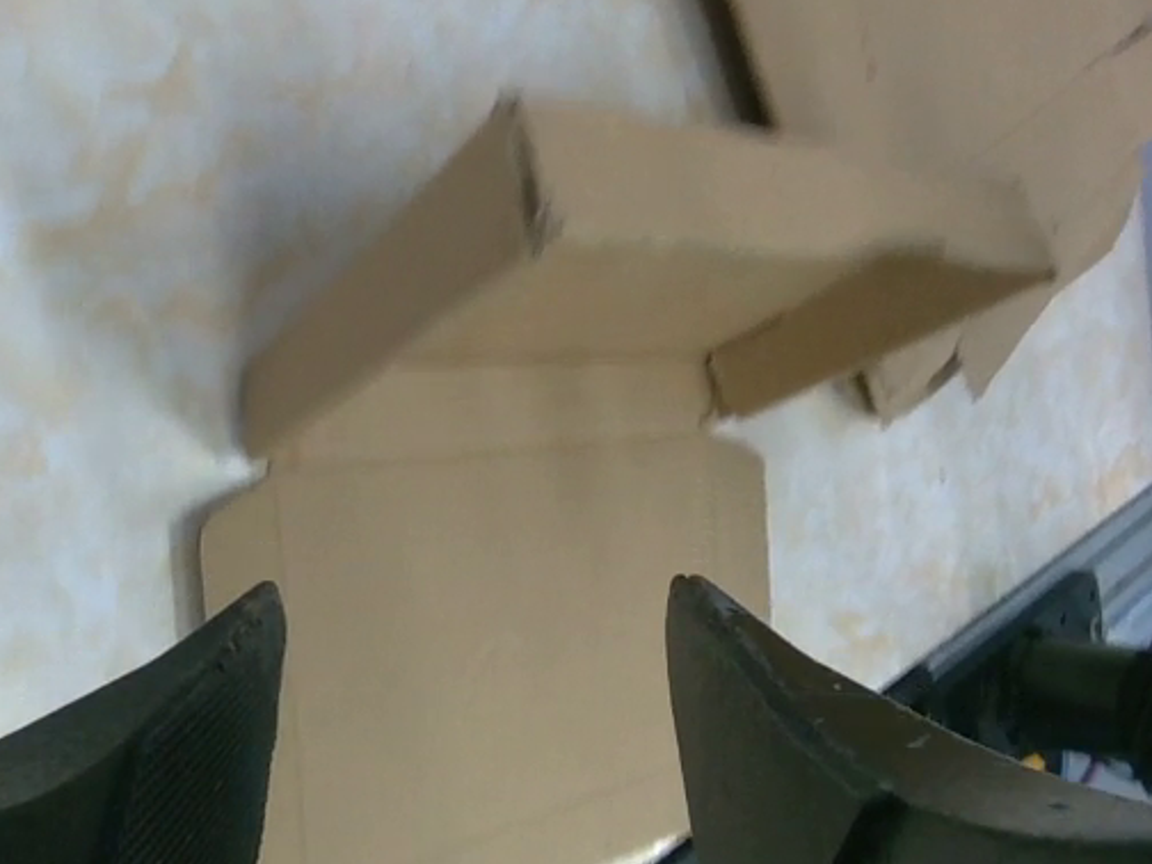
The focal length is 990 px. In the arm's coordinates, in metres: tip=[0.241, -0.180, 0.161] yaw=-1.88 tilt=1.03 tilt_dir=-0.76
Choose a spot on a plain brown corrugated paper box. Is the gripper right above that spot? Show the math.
Plain brown corrugated paper box: pixel (504, 483)
Spot straight below the gripper: (161, 549)
Error right in the image ≈ 0.117 m
Error up in the image ≈ 0.018 m
Image right, in the arm's axes = (cos(yaw), sin(yaw)) = (cos(-1.88), sin(-1.88)) = (-0.304, -0.953)
Image up, in the arm's axes = (-sin(yaw), cos(yaw)) = (0.953, -0.304)
Move = error right × image right + error up × image up = 0.117 × (-0.304, -0.953) + 0.018 × (0.953, -0.304) = (-0.018, -0.117) m
Goal = tip + move = (0.241, -0.180) + (-0.018, -0.117) = (0.223, -0.297) m
Distance to move = √((-0.018)² + (-0.117)²) = 0.118 m
Lined up (within 0.02 m)? 0.118 ≥ 0.02, so no
